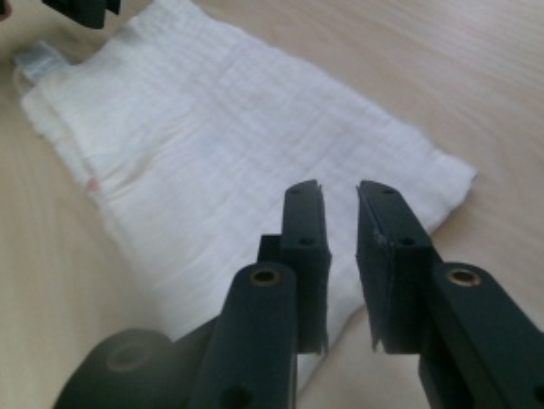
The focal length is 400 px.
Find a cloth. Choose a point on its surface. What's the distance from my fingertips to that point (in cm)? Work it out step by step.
Where the fingertips would meet: at (335, 220), depth ≈ 11.2 cm
Cloth: at (196, 121), depth ≈ 23.6 cm
Ahead = object depth - fingertip depth = 23.6 - 11.2 = 12.4 cm
Right of the fingertips ≈ -7.3 cm
Down from the fingertips ≈ -5.0 cm
Straight-line distance = sqrt(ahead^2 + right^2 + down^2) = sqrt(12.4^2 + (-7.3)^2 + (-5.0)^2) = 15.2 cm
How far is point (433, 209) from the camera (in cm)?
16.8
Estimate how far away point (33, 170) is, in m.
0.244
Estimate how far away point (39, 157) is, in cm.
25.0
